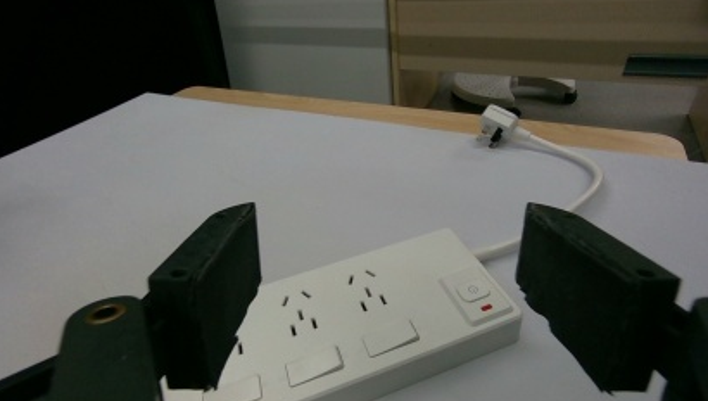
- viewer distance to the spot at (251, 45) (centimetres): 174
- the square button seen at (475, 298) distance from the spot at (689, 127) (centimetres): 186
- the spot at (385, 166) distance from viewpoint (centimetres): 40
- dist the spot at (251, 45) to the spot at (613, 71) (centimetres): 146
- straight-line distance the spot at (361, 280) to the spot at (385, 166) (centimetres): 18
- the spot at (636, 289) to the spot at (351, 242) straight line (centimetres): 25
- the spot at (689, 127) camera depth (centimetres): 151
